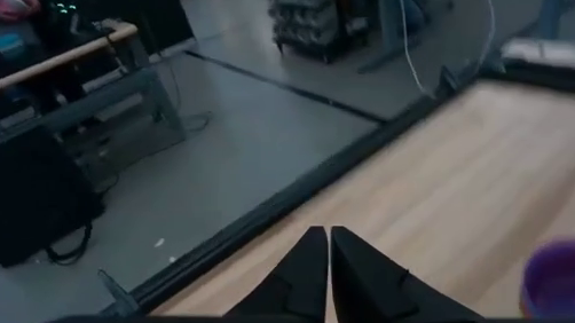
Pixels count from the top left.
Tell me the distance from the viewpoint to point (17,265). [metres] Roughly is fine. 2.4
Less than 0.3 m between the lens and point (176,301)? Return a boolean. False
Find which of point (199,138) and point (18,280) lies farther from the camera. point (199,138)
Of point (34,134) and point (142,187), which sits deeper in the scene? point (142,187)
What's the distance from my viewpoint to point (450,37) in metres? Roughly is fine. 3.5
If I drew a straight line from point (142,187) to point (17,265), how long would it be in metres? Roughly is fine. 0.9
